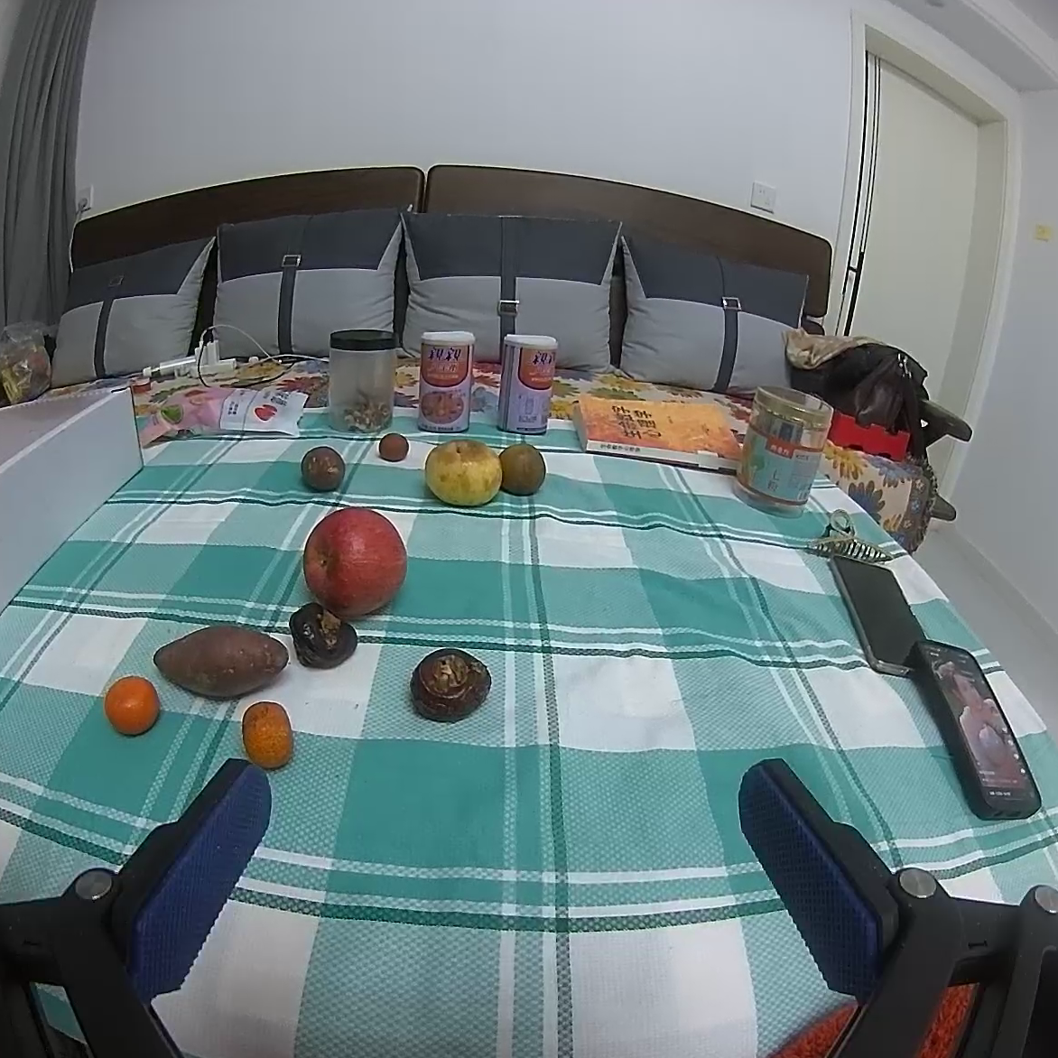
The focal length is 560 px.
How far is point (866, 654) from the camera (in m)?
0.36
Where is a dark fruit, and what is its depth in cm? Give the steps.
Position in the image: (450, 681)
Edge pixels: (432, 720), (466, 653)
Apparent size = √((466 - 432)² + (720 - 653)²) = 75 px
True size ≈ 4.0 cm
Distance from the camera = focal length · true size / apparent size = 560 · 4.0 / 75 = 29.9 cm
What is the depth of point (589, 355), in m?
1.38
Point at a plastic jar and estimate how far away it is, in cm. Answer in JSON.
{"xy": [359, 355], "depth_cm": 59.1}
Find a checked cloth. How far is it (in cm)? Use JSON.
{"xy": [520, 913], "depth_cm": 20.3}
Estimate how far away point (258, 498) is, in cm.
48.0
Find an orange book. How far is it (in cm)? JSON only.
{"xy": [665, 431], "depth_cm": 65.3}
